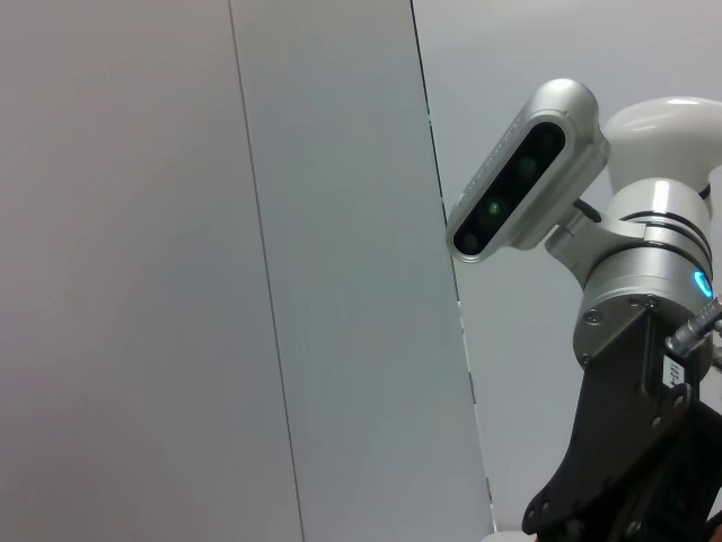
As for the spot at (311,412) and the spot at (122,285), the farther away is the spot at (311,412).
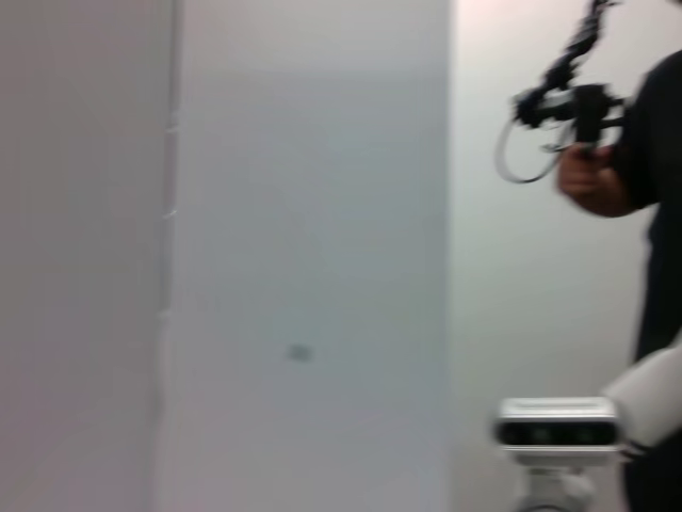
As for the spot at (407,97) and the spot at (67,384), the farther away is the spot at (407,97).
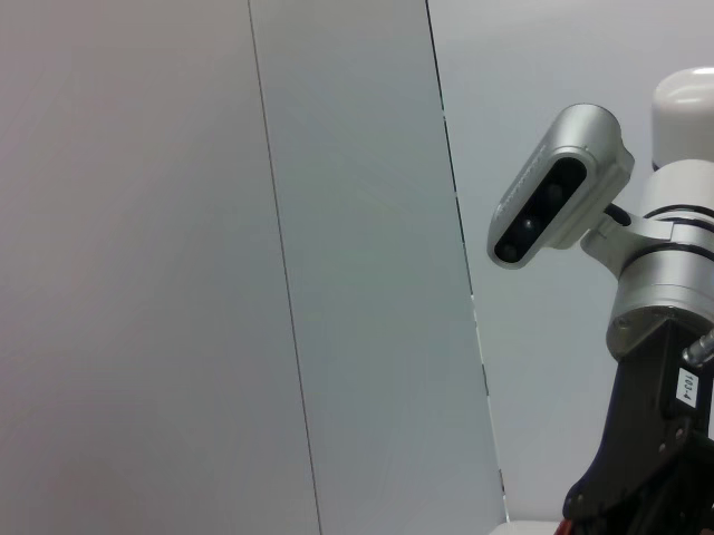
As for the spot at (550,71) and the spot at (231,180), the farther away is the spot at (550,71).
